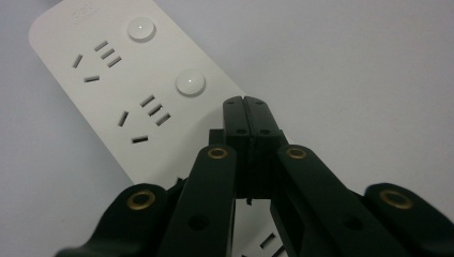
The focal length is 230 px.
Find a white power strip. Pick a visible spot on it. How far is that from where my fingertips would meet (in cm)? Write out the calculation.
Where the fingertips would meet: pixel (247, 132), depth ≈ 11.2 cm
White power strip: pixel (147, 88), depth ≈ 11.8 cm
Forward = object depth - fingertip depth = 11.8 - 11.2 = 0.6 cm
Right of the fingertips ≈ -5.1 cm
Down from the fingertips ≈ -2.3 cm
Total distance = sqrt(forward^2 + right^2 + down^2) = sqrt(0.6^2 + (-5.1)^2 + (-2.3)^2) = 5.6 cm
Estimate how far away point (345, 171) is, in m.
0.137
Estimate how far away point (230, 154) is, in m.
0.076
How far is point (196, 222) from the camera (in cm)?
5.3
